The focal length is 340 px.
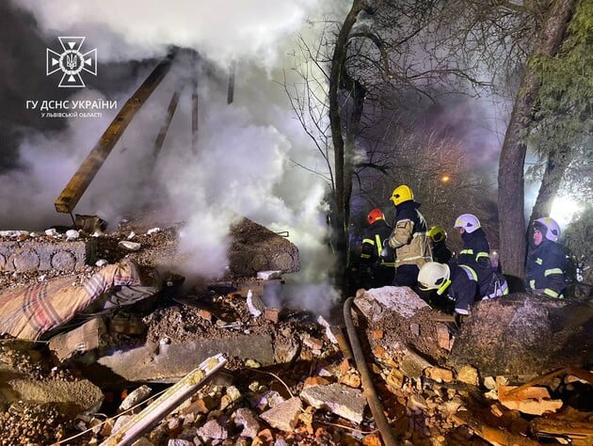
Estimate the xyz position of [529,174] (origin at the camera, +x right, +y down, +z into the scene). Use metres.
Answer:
(4.63, -0.96, 6.70)

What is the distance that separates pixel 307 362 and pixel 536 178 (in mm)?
6132

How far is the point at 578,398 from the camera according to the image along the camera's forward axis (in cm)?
297

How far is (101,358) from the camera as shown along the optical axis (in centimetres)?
318

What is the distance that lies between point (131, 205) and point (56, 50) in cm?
352

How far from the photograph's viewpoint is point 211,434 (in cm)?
242

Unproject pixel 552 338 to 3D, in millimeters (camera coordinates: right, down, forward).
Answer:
(2778, 1253, 3658)

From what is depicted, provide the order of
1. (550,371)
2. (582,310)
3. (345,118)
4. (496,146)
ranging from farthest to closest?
(496,146) → (345,118) → (582,310) → (550,371)

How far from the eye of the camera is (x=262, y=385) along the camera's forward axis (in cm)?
322

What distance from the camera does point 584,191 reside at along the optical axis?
253 inches

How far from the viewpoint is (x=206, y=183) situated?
7.38 metres

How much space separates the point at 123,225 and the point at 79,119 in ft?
9.32

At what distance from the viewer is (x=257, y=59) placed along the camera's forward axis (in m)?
8.10

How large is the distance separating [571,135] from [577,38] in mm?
1570

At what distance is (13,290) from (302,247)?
5.18 m

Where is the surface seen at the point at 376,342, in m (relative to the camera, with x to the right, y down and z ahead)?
(0.94, 1.41, 3.96)

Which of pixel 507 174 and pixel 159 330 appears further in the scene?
pixel 507 174

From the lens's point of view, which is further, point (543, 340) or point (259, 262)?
point (259, 262)

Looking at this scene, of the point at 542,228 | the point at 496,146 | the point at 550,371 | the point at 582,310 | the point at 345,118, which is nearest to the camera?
the point at 550,371

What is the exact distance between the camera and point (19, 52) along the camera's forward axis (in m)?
6.60

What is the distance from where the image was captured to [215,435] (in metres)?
2.42

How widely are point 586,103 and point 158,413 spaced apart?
7390 mm

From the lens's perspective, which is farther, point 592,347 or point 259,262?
point 259,262
